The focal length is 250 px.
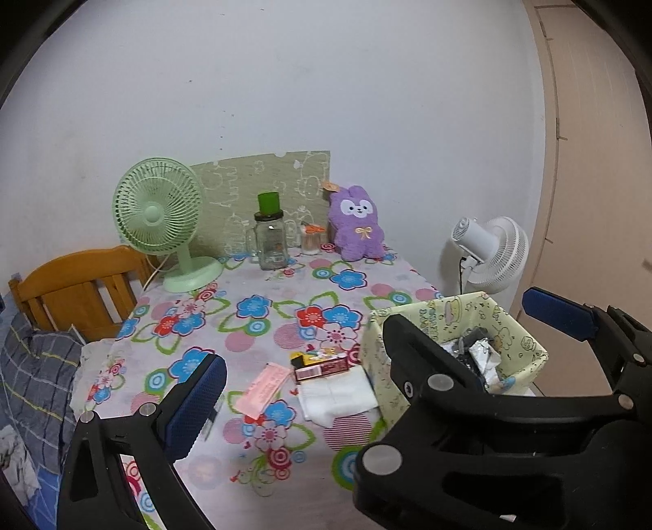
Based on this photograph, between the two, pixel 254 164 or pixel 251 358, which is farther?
pixel 254 164

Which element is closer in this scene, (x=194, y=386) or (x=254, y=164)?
(x=194, y=386)

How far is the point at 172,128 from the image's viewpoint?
0.484 m

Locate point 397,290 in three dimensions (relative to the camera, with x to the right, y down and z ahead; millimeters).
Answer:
(145, 11, 521)

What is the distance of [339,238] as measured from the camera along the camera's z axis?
650 millimetres

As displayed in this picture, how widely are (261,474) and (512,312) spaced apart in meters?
1.471

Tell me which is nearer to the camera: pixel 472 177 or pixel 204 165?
pixel 204 165

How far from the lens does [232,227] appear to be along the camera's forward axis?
26.56 inches

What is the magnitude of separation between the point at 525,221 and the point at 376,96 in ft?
2.972

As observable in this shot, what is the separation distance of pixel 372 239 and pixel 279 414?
1.598 feet

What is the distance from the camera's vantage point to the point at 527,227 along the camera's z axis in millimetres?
925

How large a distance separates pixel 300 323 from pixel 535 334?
1.281m

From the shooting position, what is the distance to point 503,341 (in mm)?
279

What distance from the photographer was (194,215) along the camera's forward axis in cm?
45.1

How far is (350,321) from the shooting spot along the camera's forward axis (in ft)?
1.435

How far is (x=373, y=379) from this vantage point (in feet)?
0.935

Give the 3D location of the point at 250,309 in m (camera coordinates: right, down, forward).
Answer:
(-0.152, 0.048, 0.474)
